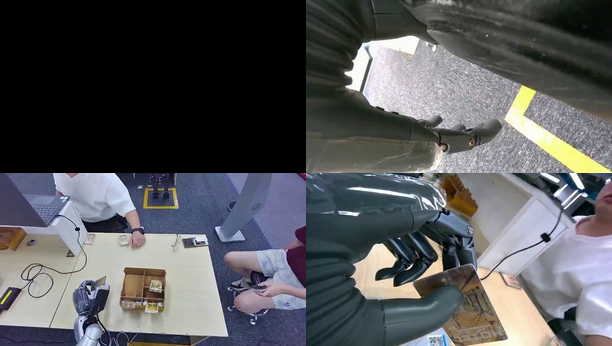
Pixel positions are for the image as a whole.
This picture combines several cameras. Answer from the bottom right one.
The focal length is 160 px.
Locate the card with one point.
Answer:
[472,313]

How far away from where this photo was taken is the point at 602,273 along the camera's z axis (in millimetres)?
511

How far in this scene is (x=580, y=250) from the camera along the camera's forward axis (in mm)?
569

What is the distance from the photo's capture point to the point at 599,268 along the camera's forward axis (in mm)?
520

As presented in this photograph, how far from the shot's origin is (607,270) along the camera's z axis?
505 millimetres

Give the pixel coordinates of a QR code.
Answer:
[436, 340]

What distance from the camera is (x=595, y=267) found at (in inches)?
20.74
